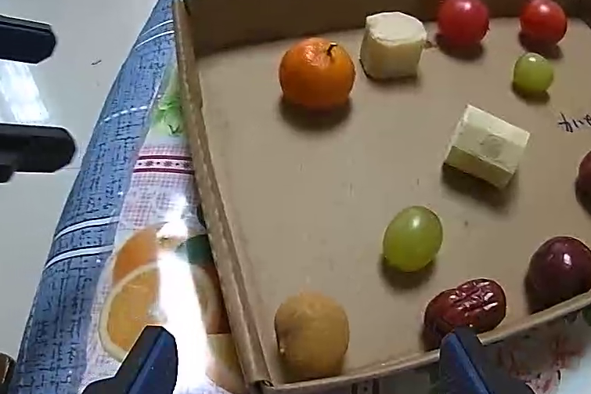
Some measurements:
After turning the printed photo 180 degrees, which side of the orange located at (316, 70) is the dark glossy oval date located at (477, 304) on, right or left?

left

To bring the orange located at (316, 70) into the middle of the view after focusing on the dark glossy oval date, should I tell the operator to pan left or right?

left

